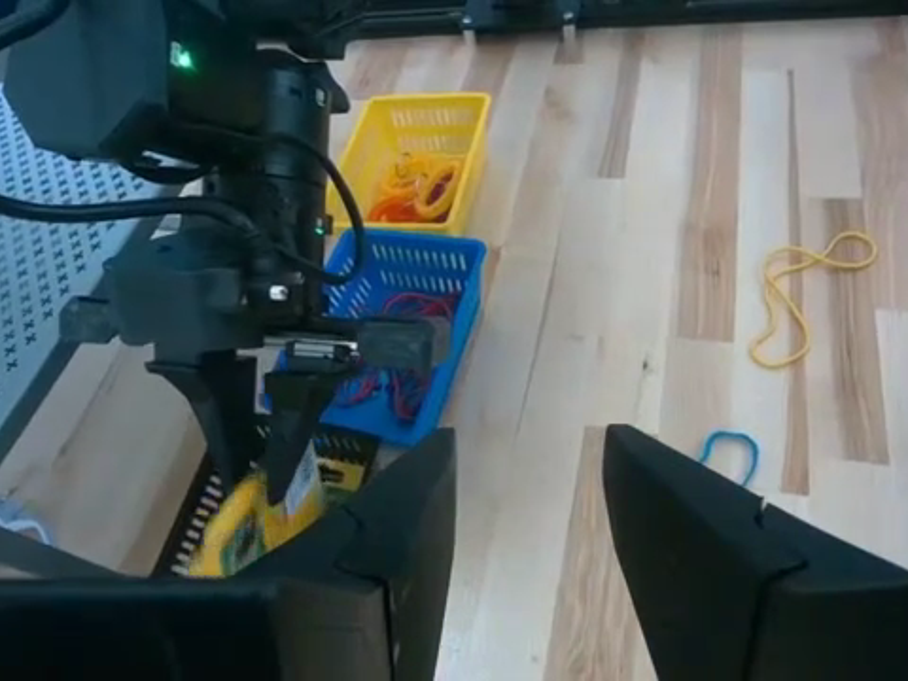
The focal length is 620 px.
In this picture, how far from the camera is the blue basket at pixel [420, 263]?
45.5 centimetres.
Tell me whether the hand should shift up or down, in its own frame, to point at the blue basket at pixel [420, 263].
Down.
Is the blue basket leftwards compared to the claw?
Yes.
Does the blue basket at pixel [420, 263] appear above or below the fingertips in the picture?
Above.
